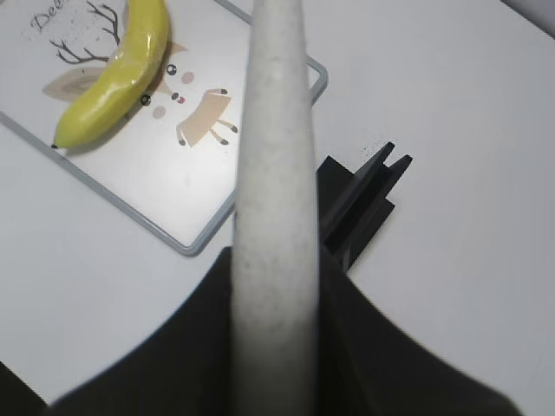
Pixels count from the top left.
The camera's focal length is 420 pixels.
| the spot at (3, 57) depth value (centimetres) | 40.0 |
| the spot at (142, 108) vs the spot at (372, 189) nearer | spot at (372, 189) |
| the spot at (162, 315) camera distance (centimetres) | 37.2 |
